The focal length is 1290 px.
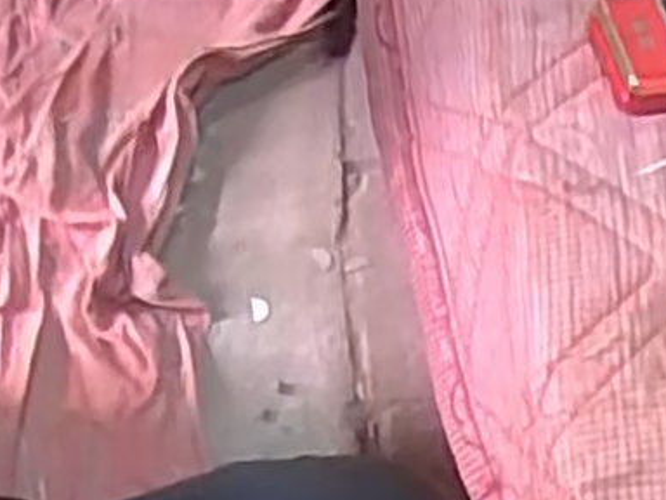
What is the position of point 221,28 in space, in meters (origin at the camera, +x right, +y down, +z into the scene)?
(-0.100, -0.199, 1.176)

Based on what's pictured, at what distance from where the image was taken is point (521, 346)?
0.464 metres

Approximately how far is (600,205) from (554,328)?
0.058m

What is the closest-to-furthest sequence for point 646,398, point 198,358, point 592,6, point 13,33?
point 646,398
point 592,6
point 198,358
point 13,33

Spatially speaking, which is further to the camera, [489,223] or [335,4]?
[335,4]

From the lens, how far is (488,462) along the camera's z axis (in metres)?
0.497

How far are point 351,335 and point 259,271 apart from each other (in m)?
0.096

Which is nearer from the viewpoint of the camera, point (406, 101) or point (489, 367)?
point (489, 367)

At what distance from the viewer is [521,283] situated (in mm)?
473

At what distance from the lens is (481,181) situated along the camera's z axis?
51.0cm

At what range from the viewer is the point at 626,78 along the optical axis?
19.72 inches

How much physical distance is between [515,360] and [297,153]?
0.674 meters

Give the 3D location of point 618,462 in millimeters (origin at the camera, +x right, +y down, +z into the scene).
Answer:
(93, 69, 416)

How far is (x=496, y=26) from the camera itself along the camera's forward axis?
0.545 meters

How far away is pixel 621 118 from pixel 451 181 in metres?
0.074

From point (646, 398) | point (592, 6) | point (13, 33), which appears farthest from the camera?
point (13, 33)

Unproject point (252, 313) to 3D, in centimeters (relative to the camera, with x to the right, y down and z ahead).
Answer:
(-6.2, 5.0, 101.9)

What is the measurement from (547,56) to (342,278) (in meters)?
0.524

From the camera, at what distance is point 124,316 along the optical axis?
0.993 metres

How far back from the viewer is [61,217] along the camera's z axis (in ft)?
3.377

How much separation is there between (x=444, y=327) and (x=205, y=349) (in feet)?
1.655

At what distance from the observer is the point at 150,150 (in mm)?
1085

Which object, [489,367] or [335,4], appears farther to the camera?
[335,4]
